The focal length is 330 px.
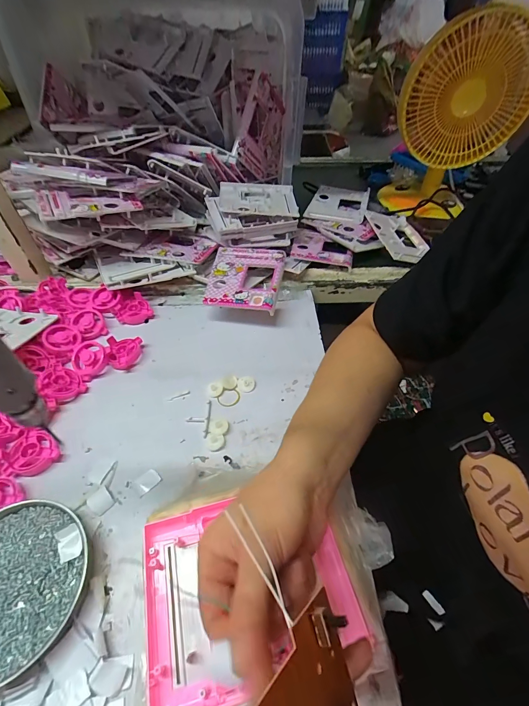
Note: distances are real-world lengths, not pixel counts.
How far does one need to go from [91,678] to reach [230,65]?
36.24 inches

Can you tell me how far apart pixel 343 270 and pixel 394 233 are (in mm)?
142

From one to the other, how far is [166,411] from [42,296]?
297 millimetres

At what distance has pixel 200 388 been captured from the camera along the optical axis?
0.443 metres

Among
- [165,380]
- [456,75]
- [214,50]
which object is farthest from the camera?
[214,50]

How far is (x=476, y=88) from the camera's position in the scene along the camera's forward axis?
1.798ft

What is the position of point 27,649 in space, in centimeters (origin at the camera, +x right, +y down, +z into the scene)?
(-19.4, 24.2, 26.8)

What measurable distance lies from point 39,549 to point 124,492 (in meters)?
0.083

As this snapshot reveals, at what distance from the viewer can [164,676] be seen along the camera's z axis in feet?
0.787

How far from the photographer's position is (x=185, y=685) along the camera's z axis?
23.7 cm

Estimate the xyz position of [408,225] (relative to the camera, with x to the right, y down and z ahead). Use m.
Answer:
(0.292, -0.258, 0.665)

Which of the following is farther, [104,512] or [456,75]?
[456,75]

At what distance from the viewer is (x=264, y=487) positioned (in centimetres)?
21.8

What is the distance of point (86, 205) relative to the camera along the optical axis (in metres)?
0.496

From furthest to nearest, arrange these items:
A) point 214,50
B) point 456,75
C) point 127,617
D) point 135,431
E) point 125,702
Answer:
point 214,50 > point 456,75 > point 135,431 > point 127,617 > point 125,702

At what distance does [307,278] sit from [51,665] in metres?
0.551

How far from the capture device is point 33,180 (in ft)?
1.861

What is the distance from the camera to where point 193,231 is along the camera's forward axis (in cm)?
64.0

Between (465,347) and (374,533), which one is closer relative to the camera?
(465,347)

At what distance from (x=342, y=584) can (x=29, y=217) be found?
64.6 cm

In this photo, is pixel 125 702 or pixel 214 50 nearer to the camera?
pixel 125 702

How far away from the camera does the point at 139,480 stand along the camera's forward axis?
0.364 m

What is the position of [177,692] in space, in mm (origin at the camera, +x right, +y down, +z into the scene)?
(-62, 242, 234)
